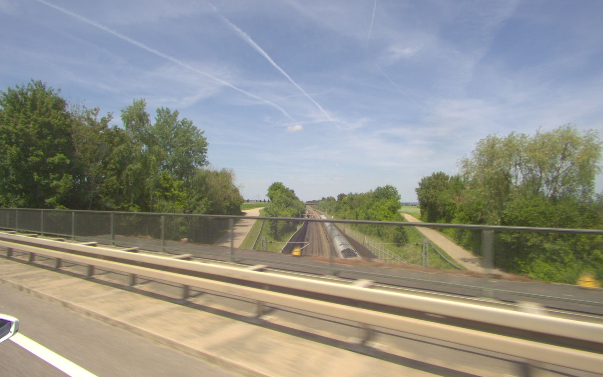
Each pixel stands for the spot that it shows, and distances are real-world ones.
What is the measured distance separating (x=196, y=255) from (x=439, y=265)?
1226 inches

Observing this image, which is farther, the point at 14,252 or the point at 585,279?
the point at 585,279

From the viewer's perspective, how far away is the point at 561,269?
79.5 ft

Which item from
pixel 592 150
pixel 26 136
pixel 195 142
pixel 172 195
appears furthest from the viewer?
pixel 195 142

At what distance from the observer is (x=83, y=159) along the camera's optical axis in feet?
73.5

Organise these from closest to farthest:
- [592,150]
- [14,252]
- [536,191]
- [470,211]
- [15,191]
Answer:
1. [14,252]
2. [15,191]
3. [592,150]
4. [536,191]
5. [470,211]

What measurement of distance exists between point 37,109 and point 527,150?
36533 mm

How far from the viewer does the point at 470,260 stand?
113 feet

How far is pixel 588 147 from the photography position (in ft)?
86.4

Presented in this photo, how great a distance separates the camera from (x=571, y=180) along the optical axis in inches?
974

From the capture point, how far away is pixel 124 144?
24.9m

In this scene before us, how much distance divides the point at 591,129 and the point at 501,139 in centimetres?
678

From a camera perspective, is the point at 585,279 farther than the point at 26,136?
Yes

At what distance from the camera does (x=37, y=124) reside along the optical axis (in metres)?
18.5

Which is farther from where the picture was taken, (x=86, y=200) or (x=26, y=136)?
(x=86, y=200)

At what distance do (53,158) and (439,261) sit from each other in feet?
113

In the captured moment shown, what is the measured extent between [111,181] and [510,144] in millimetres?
32812

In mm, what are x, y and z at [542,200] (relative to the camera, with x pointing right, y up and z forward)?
(19380, -930, 25656)

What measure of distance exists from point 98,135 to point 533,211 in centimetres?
3576

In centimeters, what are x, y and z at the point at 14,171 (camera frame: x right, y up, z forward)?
(-1659, 91, 1830)

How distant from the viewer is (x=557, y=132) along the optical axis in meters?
27.0

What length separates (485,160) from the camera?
31.8 metres

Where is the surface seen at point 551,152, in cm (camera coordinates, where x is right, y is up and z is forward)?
(2085, 285, 2663)
